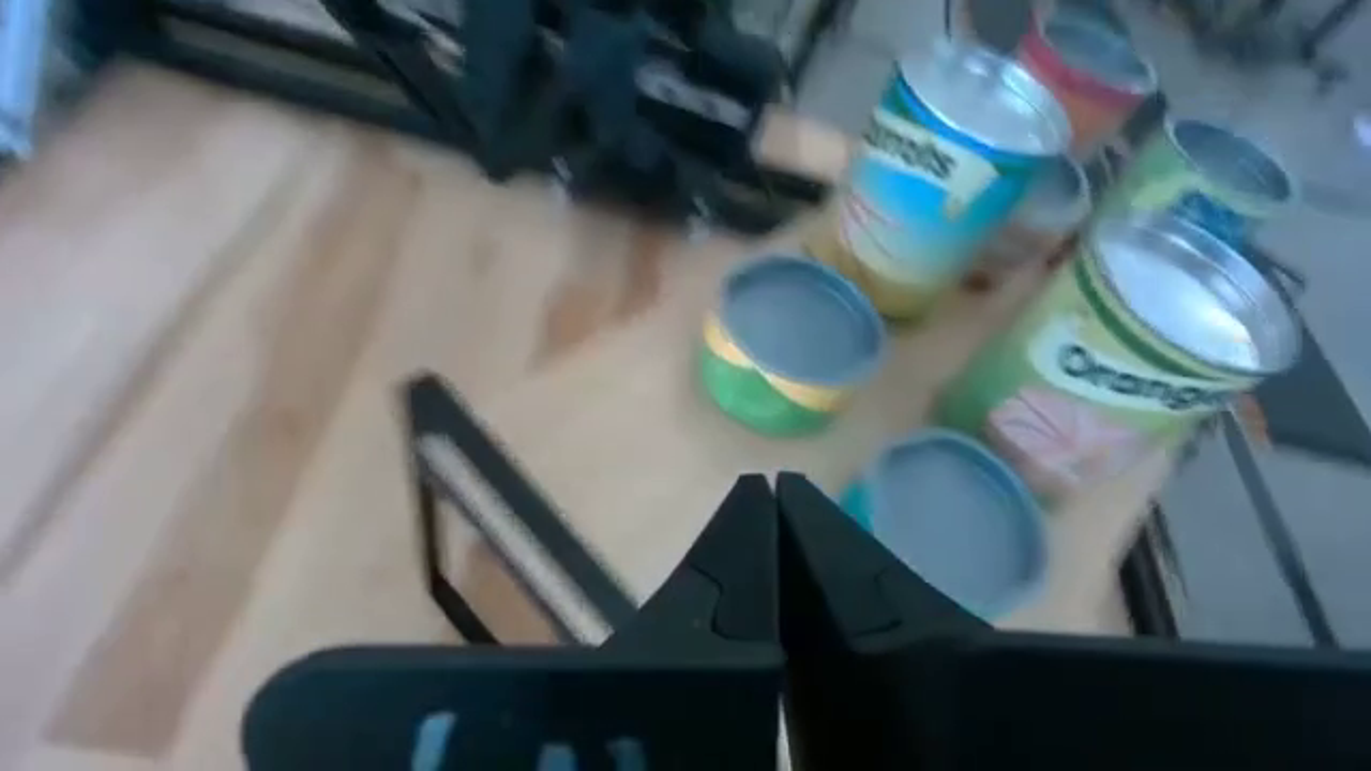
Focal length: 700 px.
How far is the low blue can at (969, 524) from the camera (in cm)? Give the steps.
Actual size: about 6.6 cm
Edges: (884, 451), (1036, 583)
Size in pixels = sqrt((1036 - 884)^2 + (583 - 451)^2) = 201 px
Distance = focal length * actual size / size in pixels = 700 * 6.6 / 201 = 23.0 cm
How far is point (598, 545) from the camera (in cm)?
21.5
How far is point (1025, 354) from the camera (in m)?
0.24
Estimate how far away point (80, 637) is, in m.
0.29
